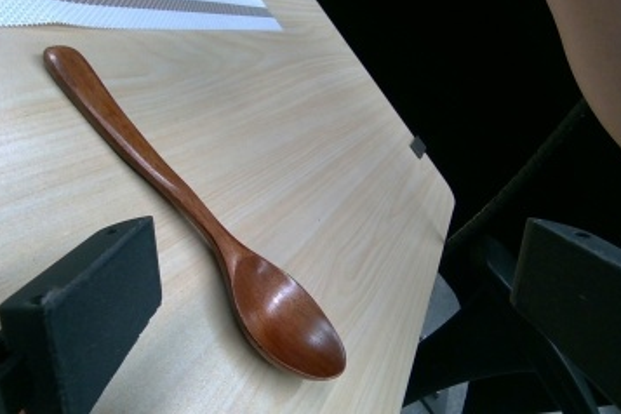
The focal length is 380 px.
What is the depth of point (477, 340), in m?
0.433
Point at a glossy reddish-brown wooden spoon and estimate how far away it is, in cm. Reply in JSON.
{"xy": [287, 331], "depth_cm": 16.6}
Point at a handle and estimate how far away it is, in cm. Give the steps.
Position in the image: (73, 73)
Edge pixels: (51, 47), (224, 254)
Size in pixels = sqrt((224 - 51)^2 + (254 - 47)^2) = 270 px
Real size ≈ 11.1 cm
Depth = focal length * real size / size in pixels = 380 * 11.1 / 270 = 15.6 cm
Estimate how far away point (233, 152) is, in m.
0.215
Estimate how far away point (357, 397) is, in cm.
19.0
